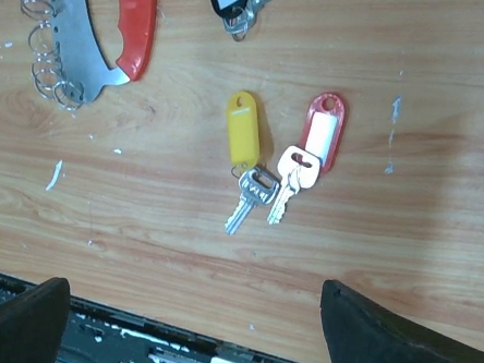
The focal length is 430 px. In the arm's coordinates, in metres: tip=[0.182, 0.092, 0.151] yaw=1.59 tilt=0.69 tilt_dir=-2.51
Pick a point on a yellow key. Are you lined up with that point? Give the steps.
Yellow key: at (242, 112)
Spot straight below the gripper: (295, 202)
Gap right in the picture: about -0.034 m
Gap up in the picture: about 0.054 m
Picture right, in the arm's axes = (cos(yaw), sin(yaw)) = (cos(1.59), sin(1.59)) = (-0.019, 1.000)
Picture up, in the arm's axes = (-sin(yaw), cos(yaw)) = (-1.000, -0.019)
Move = gap right * picture right + gap up * picture up = -0.034 * (-0.019, 1.000) + 0.054 * (-1.000, -0.019) = (-0.053, -0.035) m
New position = tip + move = (0.182, 0.092) + (-0.053, -0.035) = (0.129, 0.057) m
Distance to move = sqrt((-0.053)^2 + (-0.035)^2) = 0.064 m
Lined up (within 0.02 m)? 0.064 >= 0.02, so no
